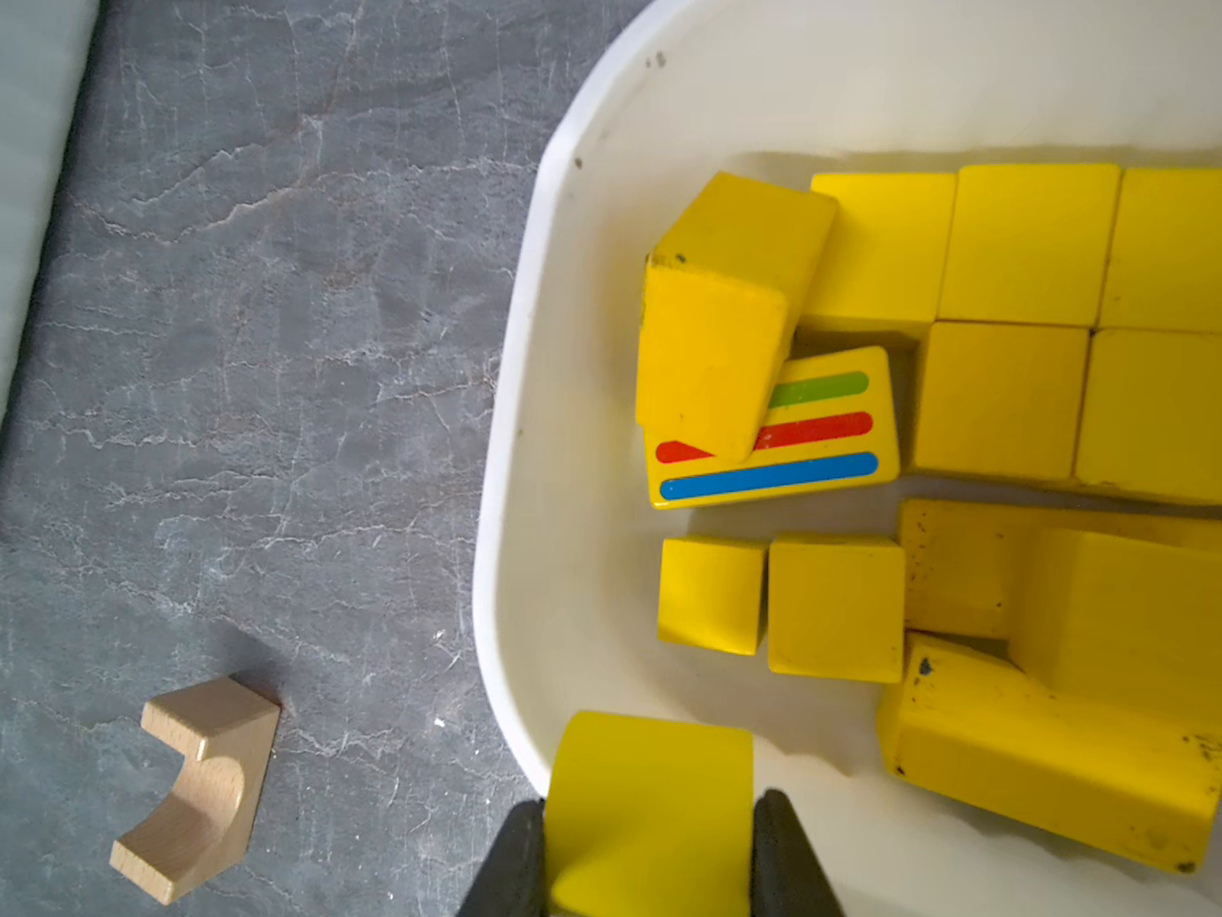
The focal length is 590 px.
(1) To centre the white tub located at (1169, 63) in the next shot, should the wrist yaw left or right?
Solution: Right
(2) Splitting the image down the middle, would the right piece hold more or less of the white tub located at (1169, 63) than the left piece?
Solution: More
